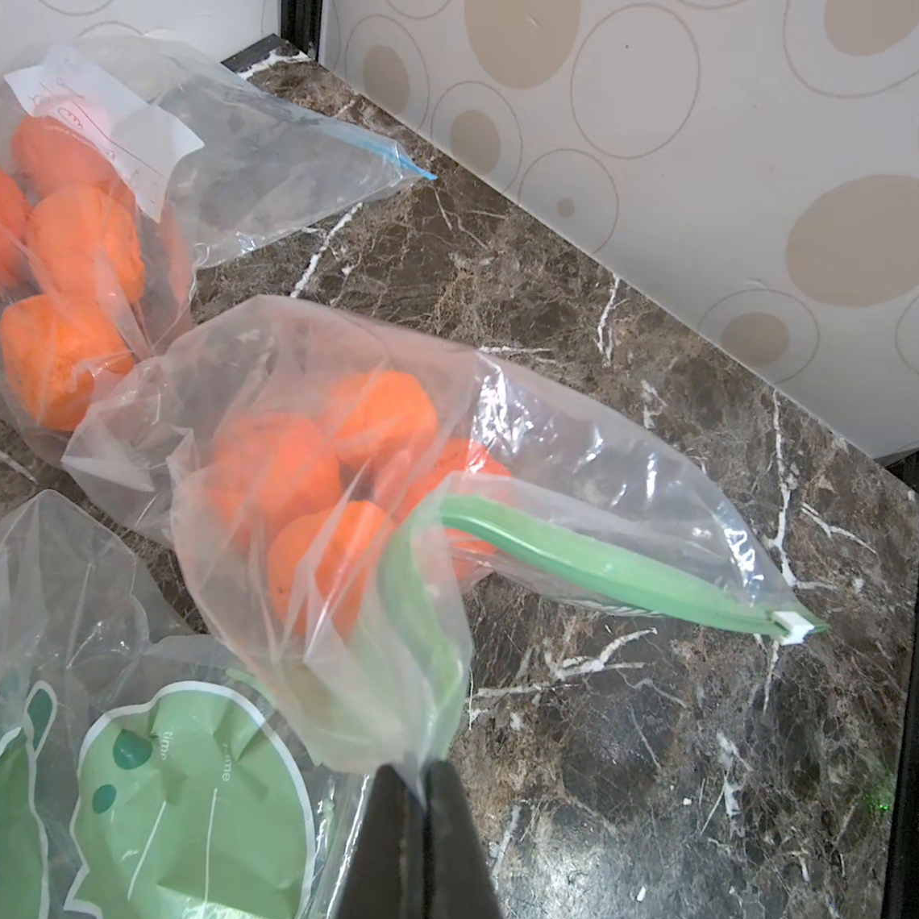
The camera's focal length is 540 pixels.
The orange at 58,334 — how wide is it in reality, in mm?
59mm
